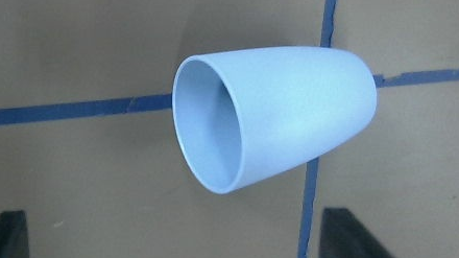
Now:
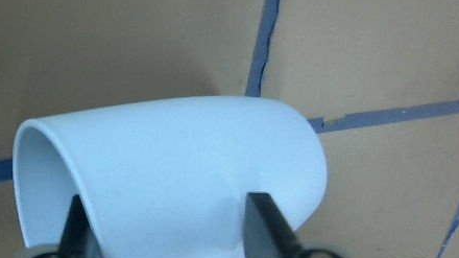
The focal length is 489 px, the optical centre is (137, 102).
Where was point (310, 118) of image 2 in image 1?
[373, 74]
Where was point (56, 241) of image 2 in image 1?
[201, 145]
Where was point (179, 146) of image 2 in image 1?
[277, 64]
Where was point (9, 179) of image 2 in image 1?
[170, 107]
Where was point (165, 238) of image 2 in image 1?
[272, 107]
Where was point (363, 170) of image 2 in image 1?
[425, 120]
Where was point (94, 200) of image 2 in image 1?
[232, 83]
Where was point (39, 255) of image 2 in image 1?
on the gripper
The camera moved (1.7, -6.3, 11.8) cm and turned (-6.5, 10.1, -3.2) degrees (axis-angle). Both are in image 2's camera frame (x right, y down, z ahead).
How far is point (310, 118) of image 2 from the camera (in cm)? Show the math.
Same point in image 1: (373, 74)
Lens distortion: small
Without the rotation = (373, 74) rotated by (6.5, -10.1, 3.2) degrees = (279, 32)
Parallax in y = 32 - 118 = -86 px
Pixels from centre = 32 - 102 = -70 px
Depth = (focal length × move down - pixels from centre × move ahead) / parallax = (489 × (-6.3) - (-70) × 11.8) / (-86) = (-3080.7 - (-826)) / (-86) = -2254.7 / (-86) = 26.2 cm
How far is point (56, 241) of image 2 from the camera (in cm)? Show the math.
Same point in image 1: (201, 145)
Lens distortion: small
Without the rotation = (201, 145) rotated by (6.5, -10.1, 3.2) degrees = (113, 90)
Parallax in y = 90 - 241 = -151 px
Pixels from centre = 90 - 102 = -12 px
Depth = (focal length × move down - pixels from centre × move ahead) / parallax = (489 × (-6.3) - (-12) × 11.8) / (-151) = (-3080.7 - (-141.6)) / (-151) = -2939.1 / (-151) = 19.5 cm
